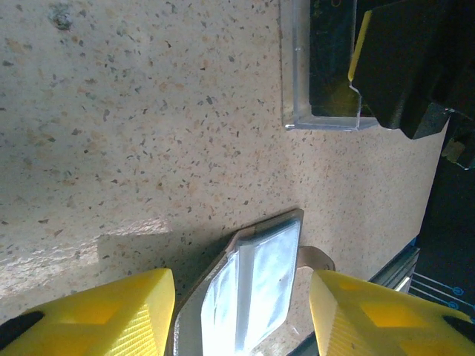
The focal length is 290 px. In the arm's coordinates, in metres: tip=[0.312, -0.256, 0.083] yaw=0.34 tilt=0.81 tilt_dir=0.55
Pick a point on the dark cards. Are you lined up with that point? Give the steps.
Dark cards: at (330, 67)
Where the gripper would land if lowered vertically: (137, 215)
Offset right in the image ≈ 0.127 m
Offset up in the image ≈ 0.070 m
Image right, in the arm's axes = (cos(yaw), sin(yaw)) = (cos(0.34), sin(0.34)) = (0.943, 0.333)
Image up, in the arm's axes = (-sin(yaw), cos(yaw)) = (-0.333, 0.943)
Move = offset right × image right + offset up × image up = 0.127 × (0.943, 0.333) + 0.070 × (-0.333, 0.943) = (0.096, 0.108) m
New position = tip + move = (0.312, -0.256) + (0.096, 0.108) = (0.408, -0.148) m
Distance to move = √(0.096² + 0.108²) = 0.144 m
Lined up (within 0.02 m)? 0.144 ≥ 0.02, so no
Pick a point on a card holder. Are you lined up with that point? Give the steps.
Card holder: at (256, 275)
Where the gripper would land if lowered vertically: (137, 215)
Offset right in the image ≈ 0.073 m
Offset up in the image ≈ -0.066 m
Image right, in the arm's axes = (cos(yaw), sin(yaw)) = (cos(0.34), sin(0.34)) = (0.943, 0.333)
Image up, in the arm's axes = (-sin(yaw), cos(yaw)) = (-0.333, 0.943)
Move = offset right × image right + offset up × image up = 0.073 × (0.943, 0.333) + (-0.066) × (-0.333, 0.943) = (0.091, -0.038) m
New position = tip + move = (0.312, -0.256) + (0.091, -0.038) = (0.403, -0.294) m
Distance to move = √(0.091² + (-0.038)²) = 0.099 m
Lined up (within 0.02 m)? 0.099 ≥ 0.02, so no
